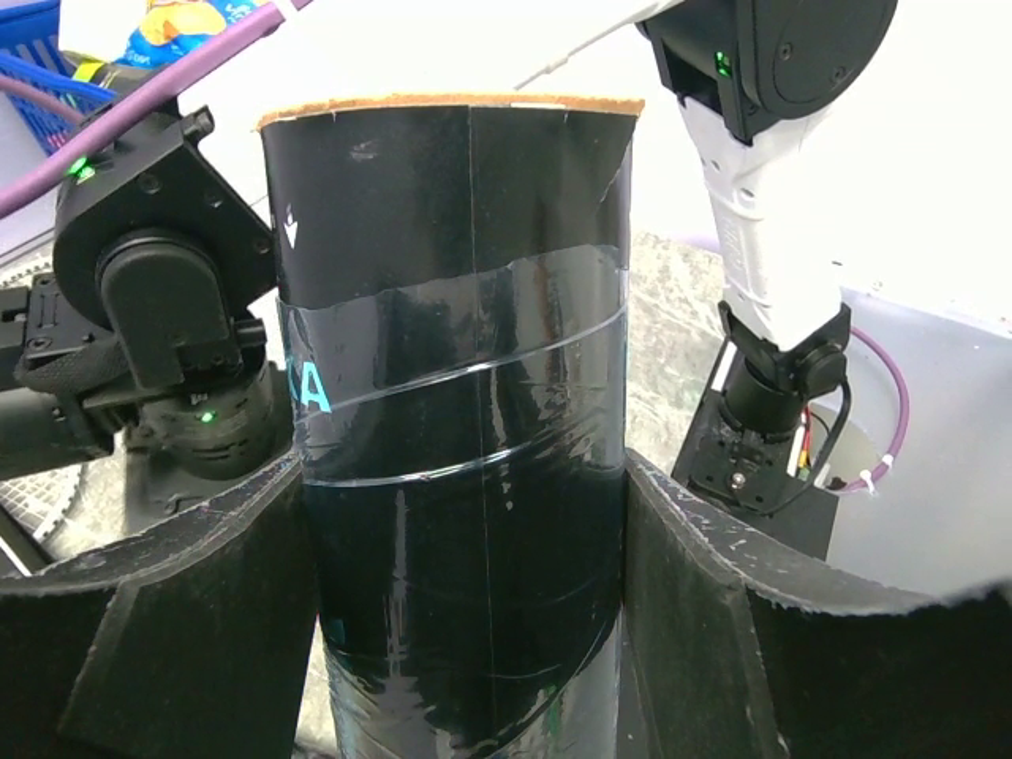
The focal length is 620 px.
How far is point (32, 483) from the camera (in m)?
0.470
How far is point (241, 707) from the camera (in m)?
0.089
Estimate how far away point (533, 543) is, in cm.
10.4
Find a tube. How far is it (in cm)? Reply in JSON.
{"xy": [467, 397], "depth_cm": 9.4}
